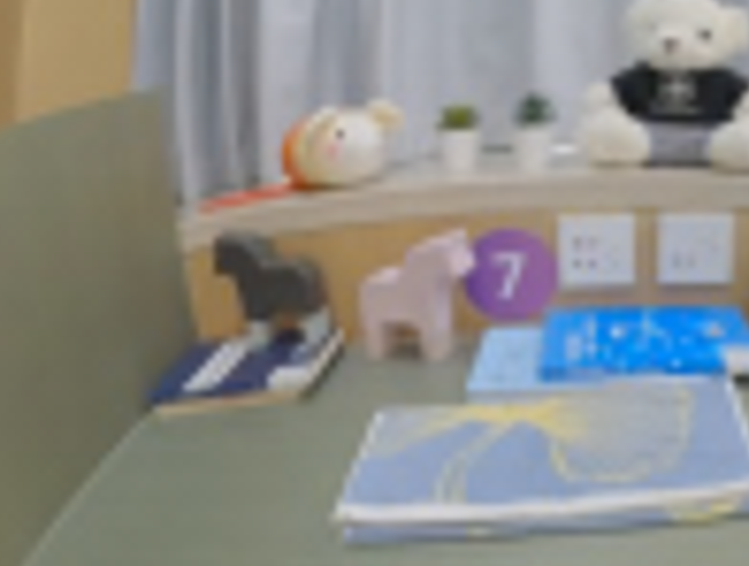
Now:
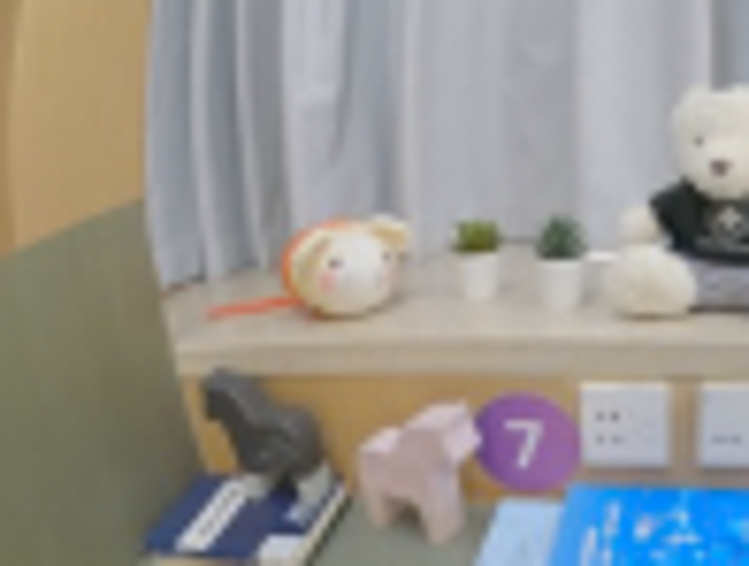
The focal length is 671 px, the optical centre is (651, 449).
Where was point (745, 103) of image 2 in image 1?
[686, 2]
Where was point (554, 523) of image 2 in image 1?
[538, 336]
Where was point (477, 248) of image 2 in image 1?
[459, 126]
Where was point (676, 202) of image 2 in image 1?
[632, 78]
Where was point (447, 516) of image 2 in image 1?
[442, 337]
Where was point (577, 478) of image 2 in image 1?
[554, 302]
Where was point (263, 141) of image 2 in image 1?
[241, 69]
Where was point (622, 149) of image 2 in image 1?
[572, 59]
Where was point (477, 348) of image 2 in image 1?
[470, 191]
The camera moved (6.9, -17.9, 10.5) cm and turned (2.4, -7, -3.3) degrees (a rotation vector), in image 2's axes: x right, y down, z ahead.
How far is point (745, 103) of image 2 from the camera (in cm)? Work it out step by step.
In image 1: (686, 2)
Lens distortion: too large to triangulate
Estimated depth: about 60.3 cm
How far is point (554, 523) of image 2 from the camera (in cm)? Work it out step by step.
In image 1: (538, 336)
Lens distortion: small
With the camera's turn undone = (538, 336) rotated by (-2.4, 7, 3.3) degrees = (627, 362)
Disparity in y = 362 - 523 = -161 px
Pixels from centre = 362 - 449 = -87 px
Depth = (focal length * move down - pixels from centre * move ahead) / disparity = (671 * (-17.9) - (-87) * 10.5) / (-161) = (-12010.9 - (-913.5)) / (-161) = -11097.4 / (-161) = 68.9 cm
